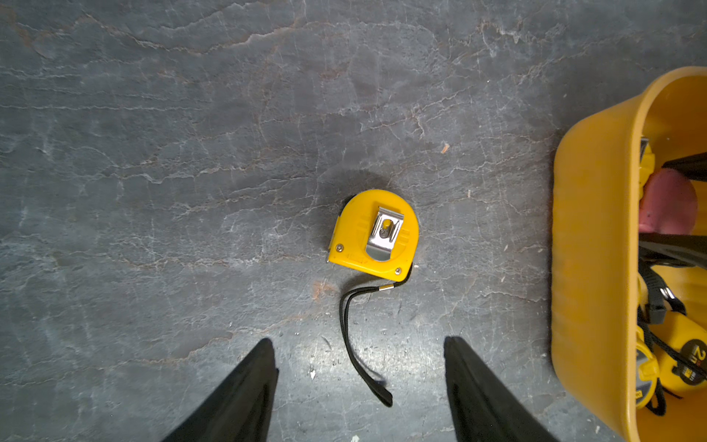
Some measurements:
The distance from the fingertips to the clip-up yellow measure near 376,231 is 3 in.
